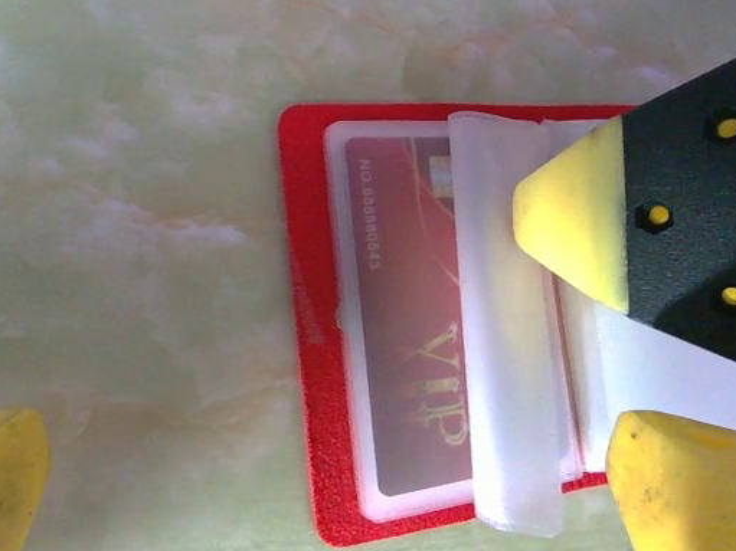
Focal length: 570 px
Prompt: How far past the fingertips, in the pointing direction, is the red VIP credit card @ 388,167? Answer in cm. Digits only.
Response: 6

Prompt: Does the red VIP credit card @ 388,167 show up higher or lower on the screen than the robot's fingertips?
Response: Higher

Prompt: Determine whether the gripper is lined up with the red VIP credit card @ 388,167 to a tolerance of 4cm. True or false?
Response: True

